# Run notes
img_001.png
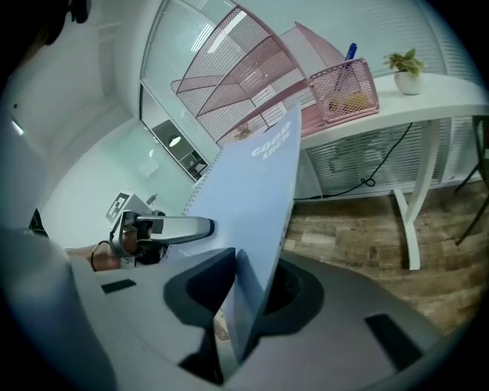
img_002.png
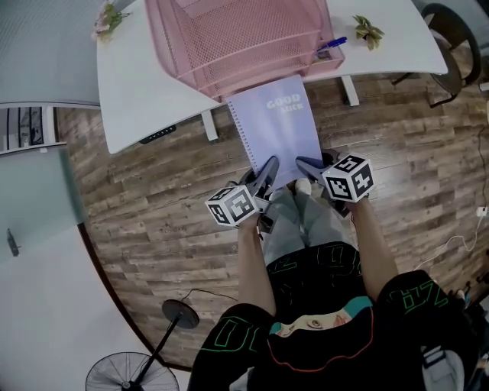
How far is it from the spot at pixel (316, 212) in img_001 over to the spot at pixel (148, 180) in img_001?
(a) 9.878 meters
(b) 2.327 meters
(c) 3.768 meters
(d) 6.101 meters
(b) 2.327 meters
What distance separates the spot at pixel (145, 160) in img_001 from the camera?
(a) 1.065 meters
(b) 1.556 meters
(b) 1.556 meters
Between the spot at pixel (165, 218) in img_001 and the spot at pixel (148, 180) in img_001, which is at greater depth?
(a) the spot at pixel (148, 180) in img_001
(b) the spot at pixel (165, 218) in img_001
(a) the spot at pixel (148, 180) in img_001
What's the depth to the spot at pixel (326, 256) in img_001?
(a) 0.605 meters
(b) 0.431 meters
(a) 0.605 meters
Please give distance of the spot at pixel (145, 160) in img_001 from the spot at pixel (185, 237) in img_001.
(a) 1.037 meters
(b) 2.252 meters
(b) 2.252 meters
